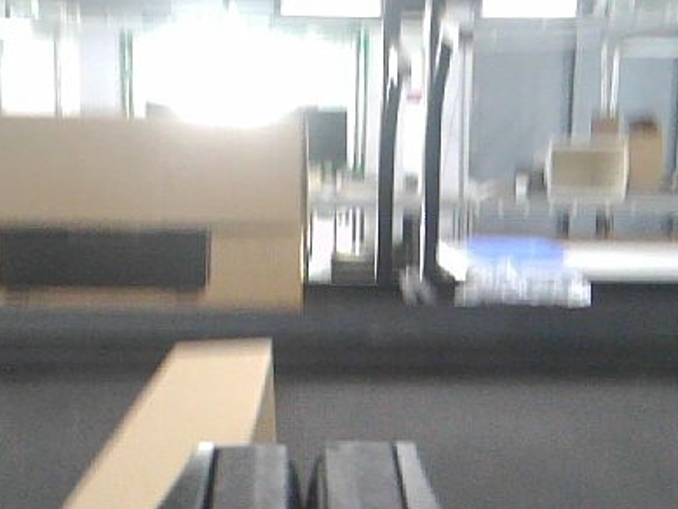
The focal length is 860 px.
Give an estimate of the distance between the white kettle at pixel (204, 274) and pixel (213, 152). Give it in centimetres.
Not visible.

